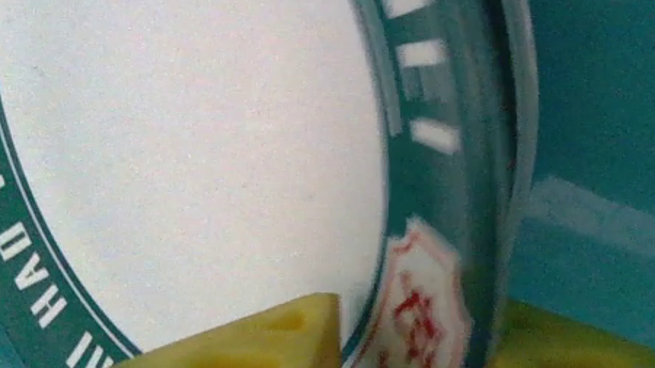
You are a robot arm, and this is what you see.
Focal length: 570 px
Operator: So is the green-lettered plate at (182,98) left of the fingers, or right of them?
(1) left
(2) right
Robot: (1)
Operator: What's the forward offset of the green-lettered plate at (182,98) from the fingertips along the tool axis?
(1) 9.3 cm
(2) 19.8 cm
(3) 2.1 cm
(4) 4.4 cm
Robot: (4)
